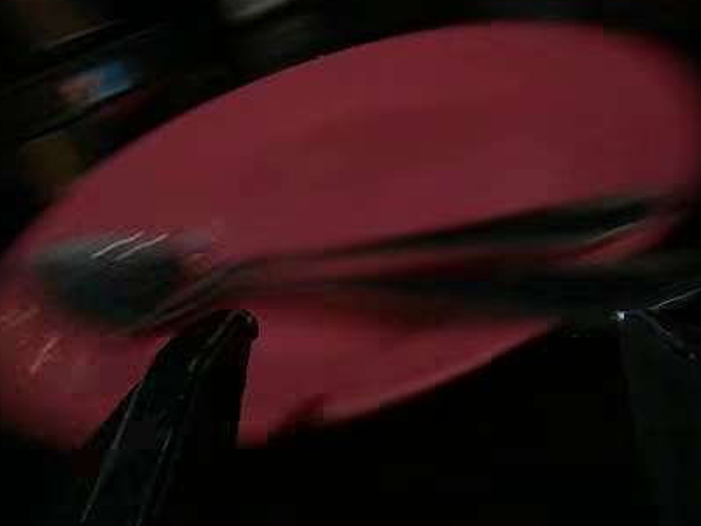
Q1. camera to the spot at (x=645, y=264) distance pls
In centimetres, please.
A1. 14.9

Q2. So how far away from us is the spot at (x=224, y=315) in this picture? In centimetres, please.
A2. 10.4

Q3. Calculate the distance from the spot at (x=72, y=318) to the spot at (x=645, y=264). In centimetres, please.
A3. 14.7

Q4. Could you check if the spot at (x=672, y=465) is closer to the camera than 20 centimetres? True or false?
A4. true

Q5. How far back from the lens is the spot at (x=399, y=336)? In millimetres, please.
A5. 153

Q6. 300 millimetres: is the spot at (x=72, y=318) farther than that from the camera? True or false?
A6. false

